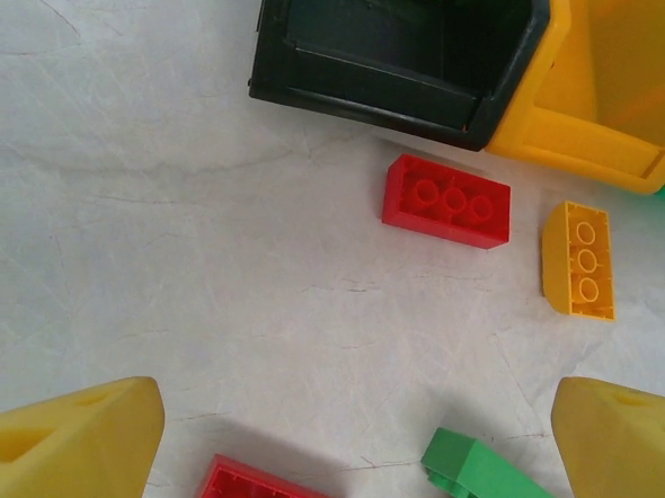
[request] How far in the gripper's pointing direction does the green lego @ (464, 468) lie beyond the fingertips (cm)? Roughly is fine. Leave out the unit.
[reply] 5
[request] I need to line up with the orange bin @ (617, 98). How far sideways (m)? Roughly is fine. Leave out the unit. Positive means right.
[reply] 0.17
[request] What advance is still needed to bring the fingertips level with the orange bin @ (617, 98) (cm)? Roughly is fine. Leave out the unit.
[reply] 23
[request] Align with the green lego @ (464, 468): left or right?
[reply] right
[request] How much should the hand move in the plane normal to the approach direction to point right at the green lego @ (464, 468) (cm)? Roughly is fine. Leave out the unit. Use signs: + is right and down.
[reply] [4, 9]
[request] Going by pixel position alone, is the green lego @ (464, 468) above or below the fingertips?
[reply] below
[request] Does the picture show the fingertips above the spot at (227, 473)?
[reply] yes
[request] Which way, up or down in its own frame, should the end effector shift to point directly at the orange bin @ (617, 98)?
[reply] up
